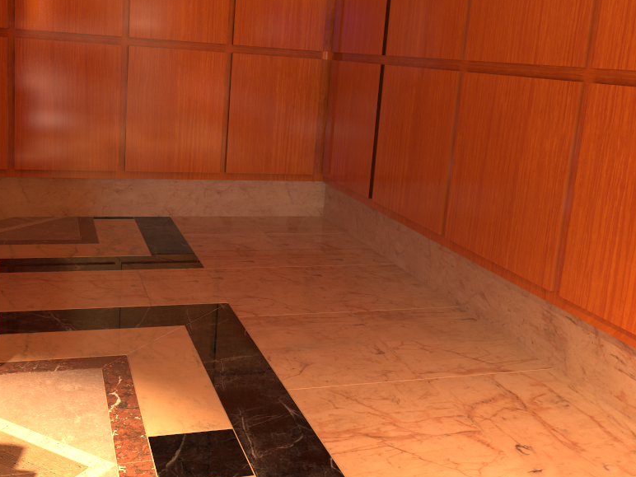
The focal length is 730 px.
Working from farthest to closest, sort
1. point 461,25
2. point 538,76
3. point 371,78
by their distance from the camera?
point 371,78 → point 461,25 → point 538,76

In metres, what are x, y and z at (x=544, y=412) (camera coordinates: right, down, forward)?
(0.72, 0.55, 2.42)

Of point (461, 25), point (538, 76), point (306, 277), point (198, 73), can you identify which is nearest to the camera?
point (538, 76)

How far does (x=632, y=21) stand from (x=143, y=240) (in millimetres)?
2668

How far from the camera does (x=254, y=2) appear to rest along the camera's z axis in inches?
172

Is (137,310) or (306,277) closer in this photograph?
(137,310)

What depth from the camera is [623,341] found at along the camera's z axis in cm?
240

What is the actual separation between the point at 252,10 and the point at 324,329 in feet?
7.58

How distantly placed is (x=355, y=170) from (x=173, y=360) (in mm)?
2072

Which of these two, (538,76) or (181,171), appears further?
(181,171)

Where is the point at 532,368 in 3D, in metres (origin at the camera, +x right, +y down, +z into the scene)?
(0.78, 0.47, 2.75)

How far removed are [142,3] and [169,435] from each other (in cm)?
289

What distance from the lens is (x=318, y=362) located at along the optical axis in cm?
263

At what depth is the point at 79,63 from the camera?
162 inches

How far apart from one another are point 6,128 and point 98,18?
82 cm

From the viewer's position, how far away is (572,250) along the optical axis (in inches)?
101

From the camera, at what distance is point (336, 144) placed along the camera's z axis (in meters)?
4.57

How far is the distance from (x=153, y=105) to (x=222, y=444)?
9.04ft

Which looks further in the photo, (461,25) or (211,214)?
(211,214)

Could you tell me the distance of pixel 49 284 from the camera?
3171mm

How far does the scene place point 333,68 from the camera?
4.60 meters

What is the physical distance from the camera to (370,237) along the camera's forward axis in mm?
4247

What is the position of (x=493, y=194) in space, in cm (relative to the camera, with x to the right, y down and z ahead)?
(71, -18, 300)
